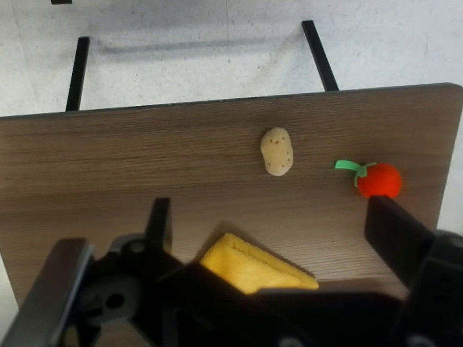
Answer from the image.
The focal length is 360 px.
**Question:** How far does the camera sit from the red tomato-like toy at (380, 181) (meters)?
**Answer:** 0.449

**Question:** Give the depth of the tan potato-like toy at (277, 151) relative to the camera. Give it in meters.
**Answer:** 0.432

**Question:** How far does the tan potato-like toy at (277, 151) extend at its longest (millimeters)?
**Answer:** 59

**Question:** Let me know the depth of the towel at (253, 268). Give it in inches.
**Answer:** 20.3

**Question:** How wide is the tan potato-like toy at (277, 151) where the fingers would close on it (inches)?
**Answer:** 1.5

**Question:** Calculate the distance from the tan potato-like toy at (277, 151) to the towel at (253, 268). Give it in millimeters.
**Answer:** 184

